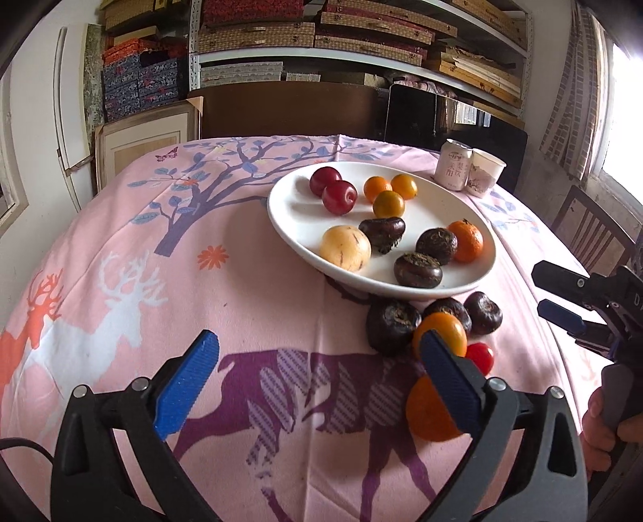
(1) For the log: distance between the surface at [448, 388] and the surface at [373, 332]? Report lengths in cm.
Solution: 8.2 cm.
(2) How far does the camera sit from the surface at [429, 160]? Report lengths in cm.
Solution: 51.6 cm.
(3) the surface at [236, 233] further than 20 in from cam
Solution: No.
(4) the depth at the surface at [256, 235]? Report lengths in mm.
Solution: 247 mm.
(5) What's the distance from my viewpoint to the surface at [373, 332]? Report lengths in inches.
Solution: 6.2 in.
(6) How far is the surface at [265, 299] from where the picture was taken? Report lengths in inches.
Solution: 7.4 in.
